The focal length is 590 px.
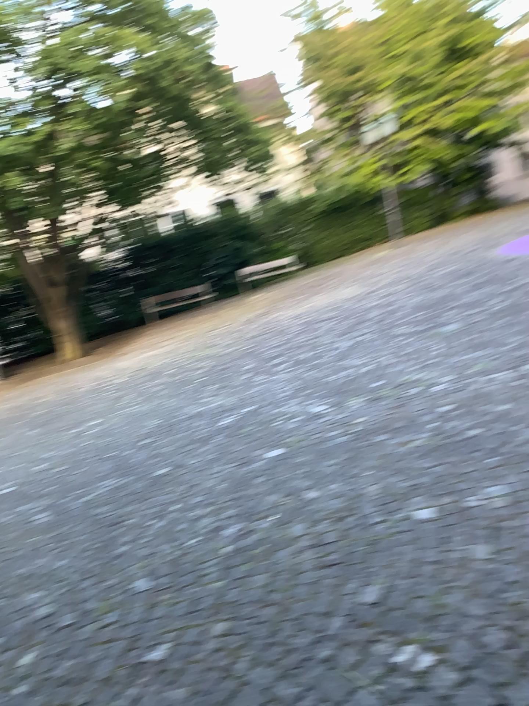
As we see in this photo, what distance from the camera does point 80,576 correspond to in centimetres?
296

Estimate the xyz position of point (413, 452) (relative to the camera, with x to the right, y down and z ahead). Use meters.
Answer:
(0.82, 0.59, 3.21)

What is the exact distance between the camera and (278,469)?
3.58m

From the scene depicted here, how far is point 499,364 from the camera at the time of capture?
419 centimetres

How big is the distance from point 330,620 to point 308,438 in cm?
189

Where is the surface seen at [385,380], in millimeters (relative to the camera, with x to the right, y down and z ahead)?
(968, 279, 4625)

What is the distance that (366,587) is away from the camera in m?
2.18

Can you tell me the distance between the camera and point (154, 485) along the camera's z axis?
3.93m

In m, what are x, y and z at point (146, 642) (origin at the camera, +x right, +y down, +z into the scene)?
(-0.45, 1.15, 2.27)

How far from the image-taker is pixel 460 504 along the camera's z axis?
2.55m

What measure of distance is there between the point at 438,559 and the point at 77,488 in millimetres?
2973

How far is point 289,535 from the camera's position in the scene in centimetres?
276

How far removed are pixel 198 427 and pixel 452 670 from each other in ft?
11.4

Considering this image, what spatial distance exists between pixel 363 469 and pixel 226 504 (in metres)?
0.80

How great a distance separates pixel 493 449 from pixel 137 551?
1.90 metres

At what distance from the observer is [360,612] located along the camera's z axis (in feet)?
6.75

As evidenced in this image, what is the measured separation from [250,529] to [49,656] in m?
1.03

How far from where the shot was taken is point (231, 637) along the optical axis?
2.15 metres
